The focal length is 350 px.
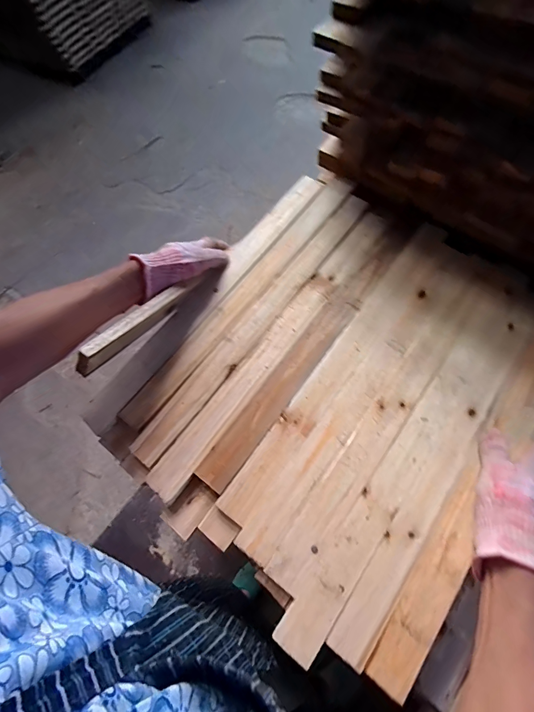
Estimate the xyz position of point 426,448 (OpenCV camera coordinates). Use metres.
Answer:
(0.185, 0.107, 0.410)

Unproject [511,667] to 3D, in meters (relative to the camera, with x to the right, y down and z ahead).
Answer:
(0.188, 0.240, 0.273)

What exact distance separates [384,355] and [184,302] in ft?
0.916

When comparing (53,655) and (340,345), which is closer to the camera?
(53,655)

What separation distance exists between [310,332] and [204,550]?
1.042 meters

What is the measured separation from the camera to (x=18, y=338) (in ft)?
1.084

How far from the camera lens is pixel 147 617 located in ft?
0.915

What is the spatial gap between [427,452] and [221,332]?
29.4cm

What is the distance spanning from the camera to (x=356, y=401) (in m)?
0.437

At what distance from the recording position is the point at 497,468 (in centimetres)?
36.4

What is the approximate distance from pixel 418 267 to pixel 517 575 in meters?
0.371

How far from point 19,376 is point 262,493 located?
0.281 meters

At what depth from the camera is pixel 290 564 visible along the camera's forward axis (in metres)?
0.374

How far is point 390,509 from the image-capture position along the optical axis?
1.278 feet

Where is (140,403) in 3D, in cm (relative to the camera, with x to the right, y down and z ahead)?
(-16.0, 6.0, 44.9)

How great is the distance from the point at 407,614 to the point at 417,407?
8.37 inches

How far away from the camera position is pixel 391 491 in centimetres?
39.6

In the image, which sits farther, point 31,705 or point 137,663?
point 137,663

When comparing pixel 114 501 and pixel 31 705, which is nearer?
pixel 31 705

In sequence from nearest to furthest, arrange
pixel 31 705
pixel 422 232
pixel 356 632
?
pixel 31 705 < pixel 356 632 < pixel 422 232

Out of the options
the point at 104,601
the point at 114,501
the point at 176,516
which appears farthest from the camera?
the point at 114,501

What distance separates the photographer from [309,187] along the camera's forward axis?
1.844ft

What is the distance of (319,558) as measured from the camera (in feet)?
1.223
